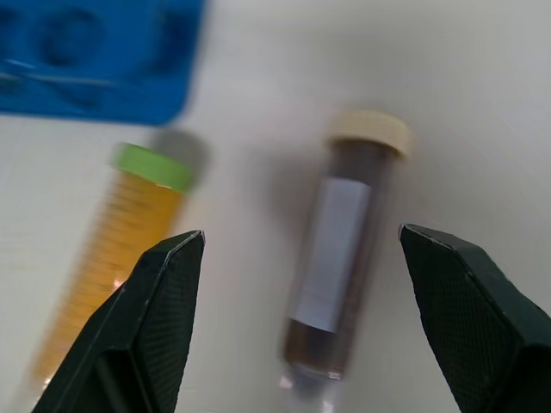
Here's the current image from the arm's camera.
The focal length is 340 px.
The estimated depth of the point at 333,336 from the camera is 4.9 in.
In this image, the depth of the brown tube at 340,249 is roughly 5.0 in.
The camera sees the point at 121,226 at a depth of 5.8 in.
